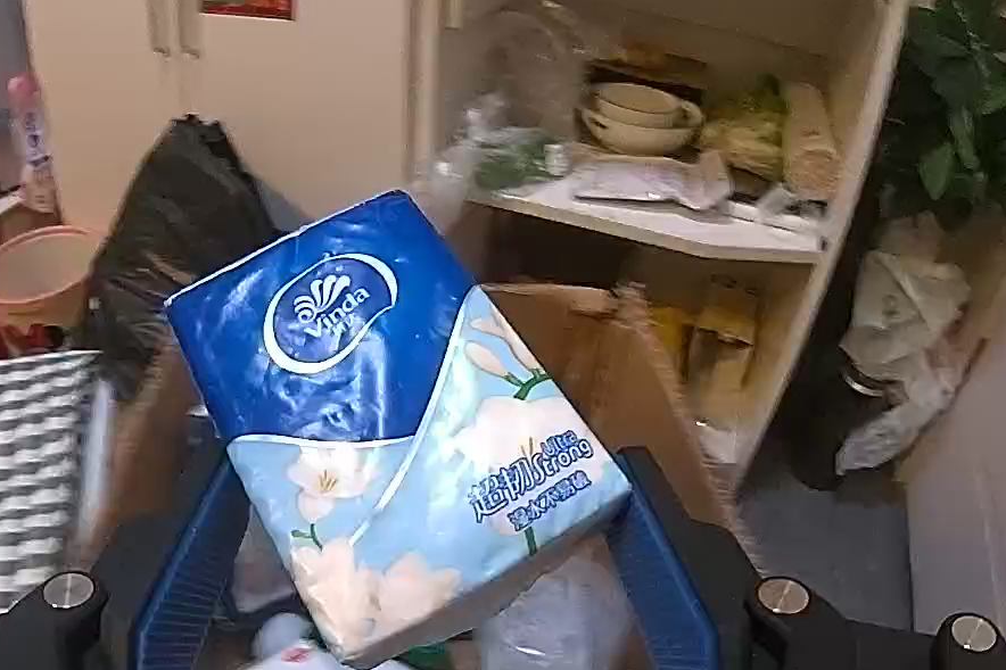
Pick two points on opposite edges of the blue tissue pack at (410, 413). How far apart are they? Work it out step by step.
True size ≈ 5.0 cm
Opposite edges: (250, 498), (530, 351)
Size in the image = √((530 − 250)² + (498 − 351)²) = 316 px
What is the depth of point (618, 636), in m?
0.253
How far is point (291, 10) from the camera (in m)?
0.765
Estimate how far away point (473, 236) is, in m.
1.053
